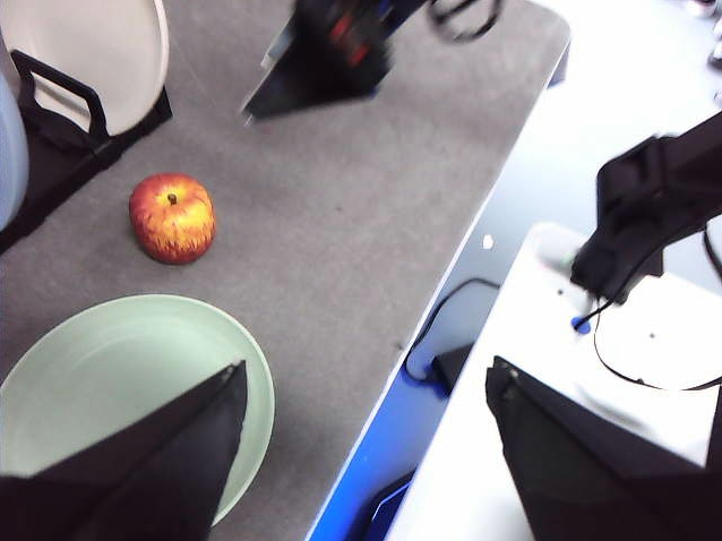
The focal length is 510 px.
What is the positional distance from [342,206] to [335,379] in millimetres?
191

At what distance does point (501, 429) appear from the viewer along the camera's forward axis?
120 mm

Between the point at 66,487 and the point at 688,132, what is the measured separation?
42.1 centimetres

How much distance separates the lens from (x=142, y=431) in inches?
3.65

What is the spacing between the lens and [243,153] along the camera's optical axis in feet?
1.850

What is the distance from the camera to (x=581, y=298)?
500 millimetres

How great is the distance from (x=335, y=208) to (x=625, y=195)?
27.1cm

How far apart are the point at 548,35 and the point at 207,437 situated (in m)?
0.807

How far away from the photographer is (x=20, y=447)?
1.224 ft

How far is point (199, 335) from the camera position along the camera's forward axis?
434 mm

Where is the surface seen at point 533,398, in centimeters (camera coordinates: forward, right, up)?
(10.4, 3.5, -2.6)

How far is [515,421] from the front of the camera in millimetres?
112

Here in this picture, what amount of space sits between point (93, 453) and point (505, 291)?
0.450 metres

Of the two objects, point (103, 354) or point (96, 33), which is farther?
point (96, 33)

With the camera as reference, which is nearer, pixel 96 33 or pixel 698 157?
pixel 698 157

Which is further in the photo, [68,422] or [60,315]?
[60,315]

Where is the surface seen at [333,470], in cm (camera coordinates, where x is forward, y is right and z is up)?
(39.8, -2.1, -15.4)

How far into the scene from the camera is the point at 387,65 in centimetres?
32.3

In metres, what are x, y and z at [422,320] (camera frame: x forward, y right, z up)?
(0.486, 0.059, -0.048)

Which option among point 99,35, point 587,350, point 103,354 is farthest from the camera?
point 99,35

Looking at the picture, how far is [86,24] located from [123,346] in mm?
323

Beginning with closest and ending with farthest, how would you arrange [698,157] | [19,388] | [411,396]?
[698,157]
[19,388]
[411,396]

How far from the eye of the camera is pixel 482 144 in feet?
2.017
